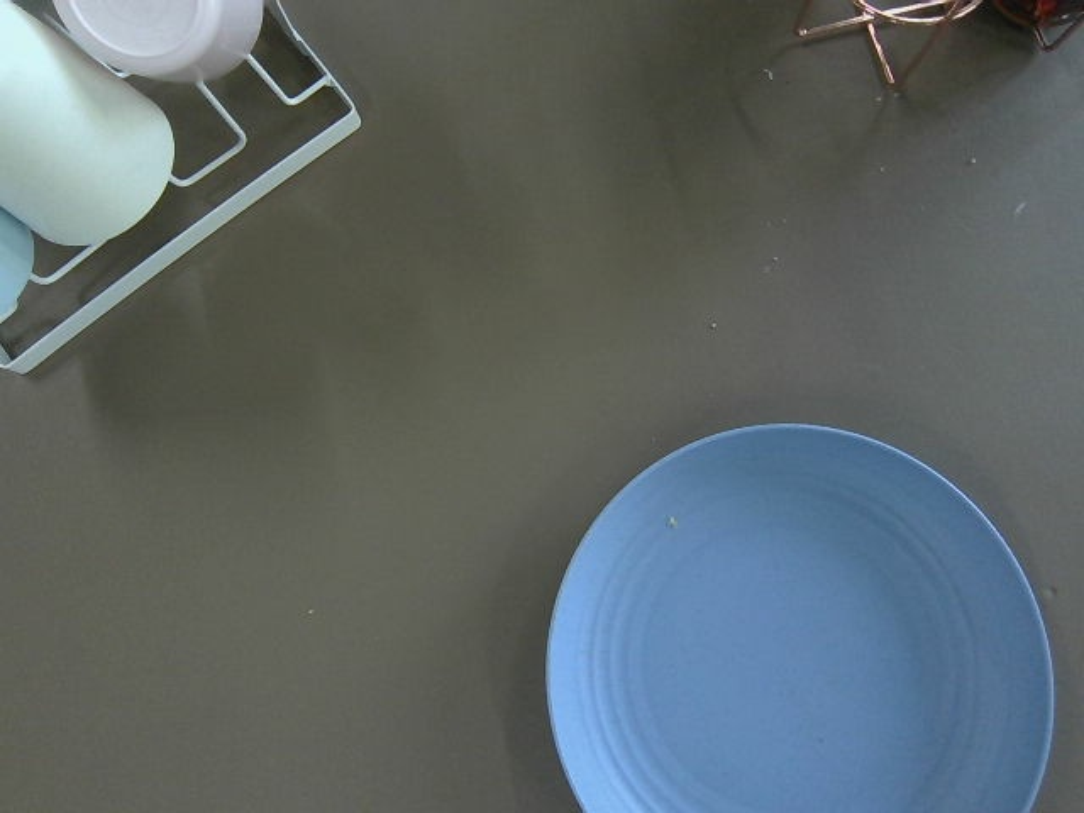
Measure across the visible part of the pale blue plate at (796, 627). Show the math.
Real span ≈ 22.3 cm
Opposite edges: (553, 618), (1042, 618)
Span in pixels = 1042 − 553 = 489 px
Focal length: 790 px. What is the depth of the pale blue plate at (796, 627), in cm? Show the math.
Distance = focal length × real span ÷ span in pixels = 790 × 22.3 ÷ 489 = 36.0 cm
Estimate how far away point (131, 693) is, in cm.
38.4
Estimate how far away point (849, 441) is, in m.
0.373
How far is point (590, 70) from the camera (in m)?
0.434
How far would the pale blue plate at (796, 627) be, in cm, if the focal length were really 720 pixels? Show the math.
Distance = focal length × real span ÷ span in pixels = 720 × 22.3 ÷ 489 = 32.8 cm
